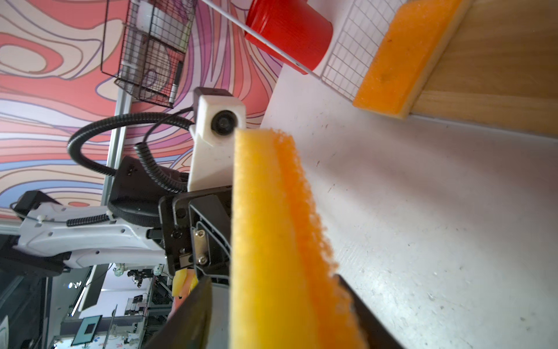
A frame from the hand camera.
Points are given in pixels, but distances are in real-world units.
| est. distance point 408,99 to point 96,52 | 659 mm |
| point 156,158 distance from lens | 633 mm |
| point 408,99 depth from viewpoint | 211 mm |
